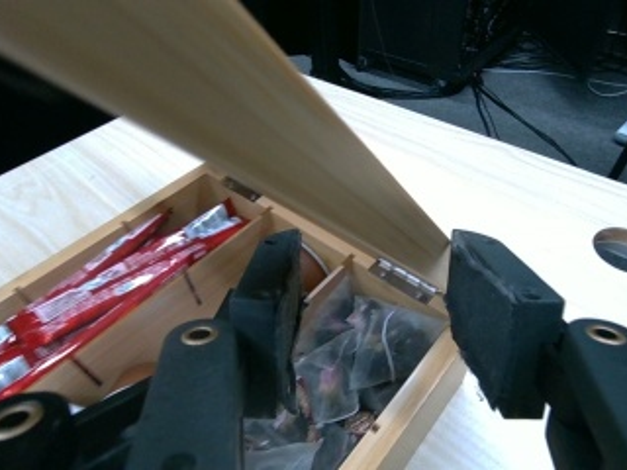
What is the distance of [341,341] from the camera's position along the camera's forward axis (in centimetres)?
22.0

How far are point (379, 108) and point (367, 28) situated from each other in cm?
137.1

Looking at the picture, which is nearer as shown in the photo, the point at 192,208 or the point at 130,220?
the point at 130,220

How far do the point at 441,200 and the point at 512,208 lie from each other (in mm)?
62

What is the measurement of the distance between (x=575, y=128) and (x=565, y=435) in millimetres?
1745

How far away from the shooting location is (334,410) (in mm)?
204

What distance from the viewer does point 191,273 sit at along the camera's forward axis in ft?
0.840

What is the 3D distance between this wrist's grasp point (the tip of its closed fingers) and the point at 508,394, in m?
0.048

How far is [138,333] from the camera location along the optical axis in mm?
245

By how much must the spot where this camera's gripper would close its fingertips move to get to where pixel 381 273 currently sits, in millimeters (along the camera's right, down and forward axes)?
(23, 15, 128)

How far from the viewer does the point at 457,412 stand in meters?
0.253

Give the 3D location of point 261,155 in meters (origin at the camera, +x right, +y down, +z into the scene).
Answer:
(-0.007, -0.011, 0.058)

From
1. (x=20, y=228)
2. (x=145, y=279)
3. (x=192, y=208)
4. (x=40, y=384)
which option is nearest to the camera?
(x=40, y=384)

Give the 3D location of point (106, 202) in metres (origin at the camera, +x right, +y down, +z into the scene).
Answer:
(-0.201, -0.032, 0.426)

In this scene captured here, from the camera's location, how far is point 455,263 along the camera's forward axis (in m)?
0.090

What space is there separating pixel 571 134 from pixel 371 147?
4.468ft

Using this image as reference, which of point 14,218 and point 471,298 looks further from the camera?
point 14,218

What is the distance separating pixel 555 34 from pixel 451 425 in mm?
1851

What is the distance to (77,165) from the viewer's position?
1.563ft

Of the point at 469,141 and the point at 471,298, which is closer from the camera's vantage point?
the point at 471,298

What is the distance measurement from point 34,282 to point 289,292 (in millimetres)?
242

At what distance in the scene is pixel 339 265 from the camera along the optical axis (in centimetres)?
24.5

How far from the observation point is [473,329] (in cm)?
8.3

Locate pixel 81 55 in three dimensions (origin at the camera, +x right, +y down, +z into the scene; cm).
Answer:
(-2.2, -1.7, 4.2)

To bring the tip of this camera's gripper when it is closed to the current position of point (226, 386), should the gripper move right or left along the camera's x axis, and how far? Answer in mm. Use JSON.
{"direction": "left", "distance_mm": 27}

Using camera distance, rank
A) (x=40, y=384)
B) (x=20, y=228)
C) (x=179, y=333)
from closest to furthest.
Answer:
1. (x=179, y=333)
2. (x=40, y=384)
3. (x=20, y=228)

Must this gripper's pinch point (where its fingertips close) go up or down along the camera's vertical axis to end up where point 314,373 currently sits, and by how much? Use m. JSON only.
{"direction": "down", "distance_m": 0.059}
